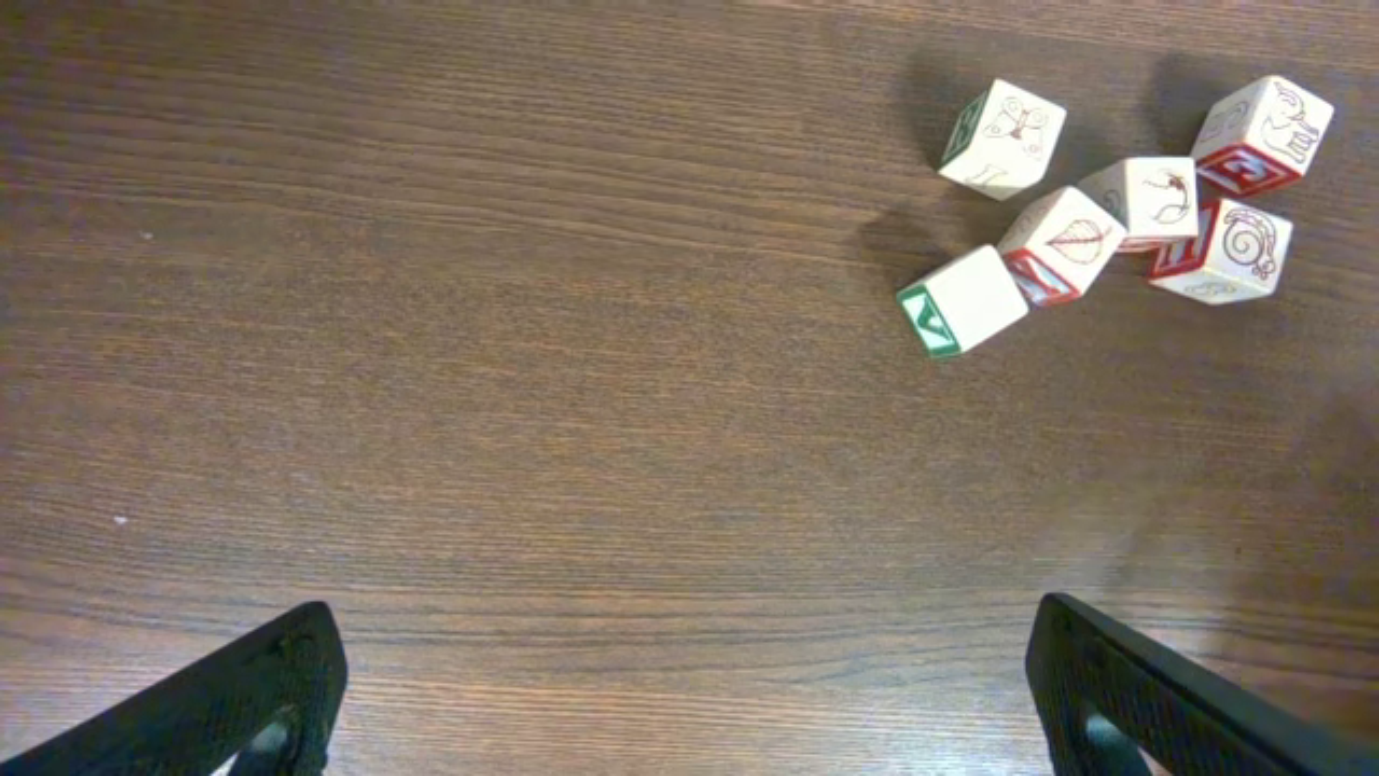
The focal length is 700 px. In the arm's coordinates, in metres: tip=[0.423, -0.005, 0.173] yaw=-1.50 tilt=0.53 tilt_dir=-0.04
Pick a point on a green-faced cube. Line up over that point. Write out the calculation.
Green-faced cube: at (964, 300)
Where the gripper would land: (658, 506)
Gap right in the picture ≈ 0.111 m
Gap up in the picture ≈ 0.078 m
Picture right, in the arm's axes = (cos(yaw), sin(yaw)) = (cos(-1.50), sin(-1.50)) = (0.071, -0.997)
Picture up, in the arm's axes = (-sin(yaw), cos(yaw)) = (0.997, 0.071)
Move = gap right · picture right + gap up · picture up = 0.111 · (0.071, -0.997) + 0.078 · (0.997, 0.071) = (0.086, -0.105) m
Goal = tip + move = (0.423, -0.005) + (0.086, -0.105) = (0.509, -0.110) m
Length of the move = √(0.086² + (-0.105)²) = 0.136 m
Already lined up (within 0.02 m)? 0.136 ≥ 0.02, so no
